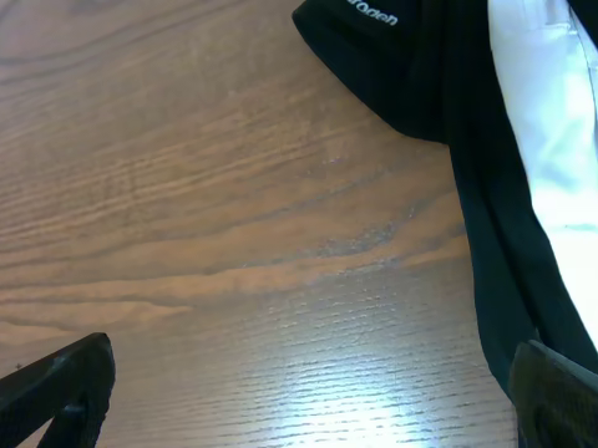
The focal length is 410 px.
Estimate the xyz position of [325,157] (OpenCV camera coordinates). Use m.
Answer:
(0.017, -0.041, 0.247)

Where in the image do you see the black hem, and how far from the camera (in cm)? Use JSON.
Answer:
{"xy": [416, 75], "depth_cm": 20.9}

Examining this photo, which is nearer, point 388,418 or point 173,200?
point 388,418

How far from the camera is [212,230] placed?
27.0cm

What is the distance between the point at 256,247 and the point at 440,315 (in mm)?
118

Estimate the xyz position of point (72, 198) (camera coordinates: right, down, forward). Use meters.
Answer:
(-0.170, -0.019, 0.309)

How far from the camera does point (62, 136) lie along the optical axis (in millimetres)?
314

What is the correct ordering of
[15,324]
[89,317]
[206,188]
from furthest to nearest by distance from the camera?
1. [15,324]
2. [89,317]
3. [206,188]

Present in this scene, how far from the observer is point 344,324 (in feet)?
0.79

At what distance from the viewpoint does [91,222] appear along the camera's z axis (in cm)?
30.2

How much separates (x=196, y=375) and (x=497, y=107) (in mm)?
242

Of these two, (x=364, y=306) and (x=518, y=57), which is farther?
(x=364, y=306)

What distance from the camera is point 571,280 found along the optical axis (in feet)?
0.62

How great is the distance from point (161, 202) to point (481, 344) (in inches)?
8.66

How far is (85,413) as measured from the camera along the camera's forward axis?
86 mm

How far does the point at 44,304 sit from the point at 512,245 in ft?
1.07

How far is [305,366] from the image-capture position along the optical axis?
24.7 cm

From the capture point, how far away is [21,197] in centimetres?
32.5
